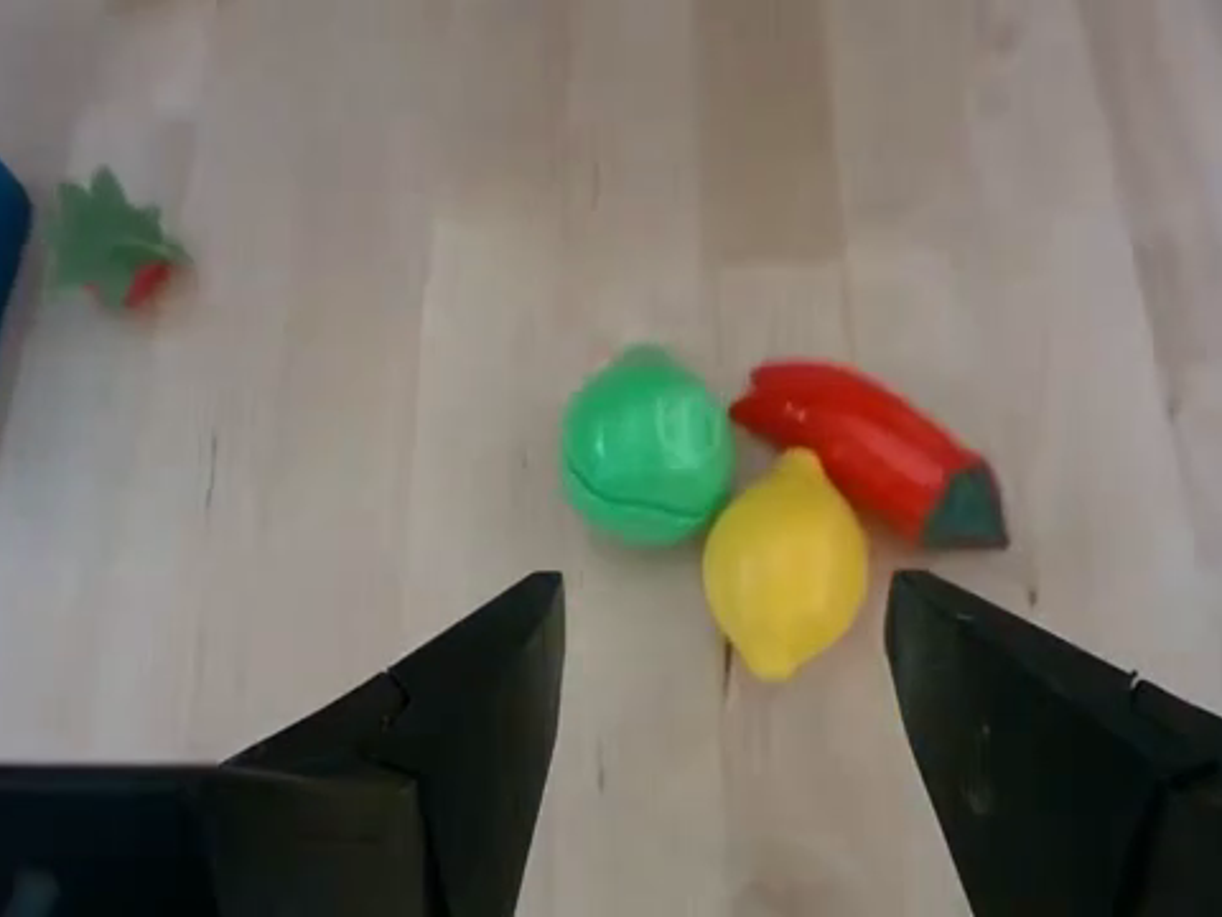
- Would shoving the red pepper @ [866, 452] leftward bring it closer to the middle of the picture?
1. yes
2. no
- 1
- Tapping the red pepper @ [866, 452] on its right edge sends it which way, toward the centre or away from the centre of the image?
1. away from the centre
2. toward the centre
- 2
